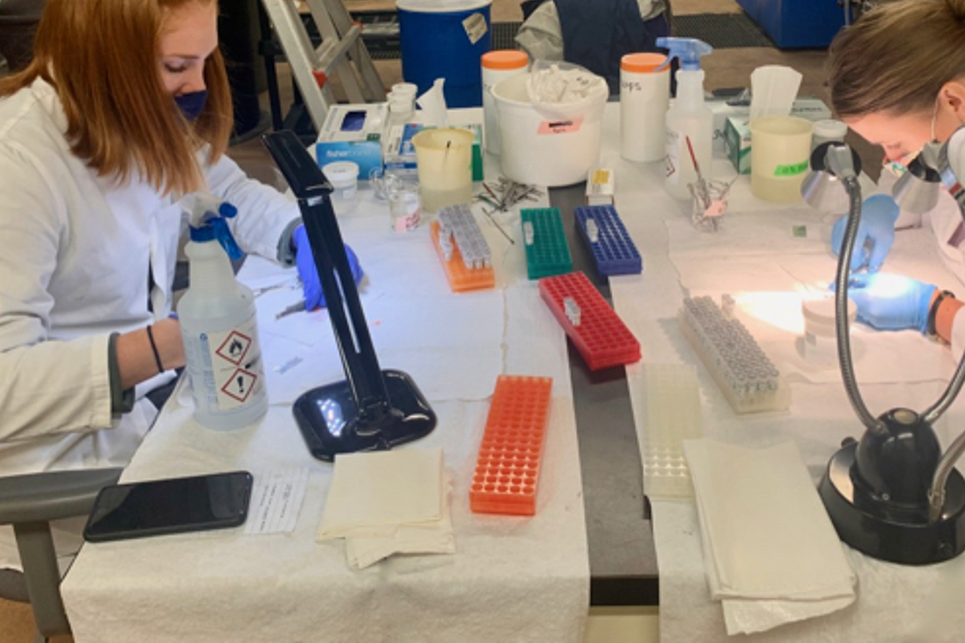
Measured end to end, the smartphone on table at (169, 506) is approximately 0.5 ft.
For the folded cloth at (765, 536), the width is 0.4 ft.
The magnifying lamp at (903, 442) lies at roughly 3.9 ft from the camera.
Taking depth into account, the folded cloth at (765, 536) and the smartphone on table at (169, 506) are 1.7 ft apart.
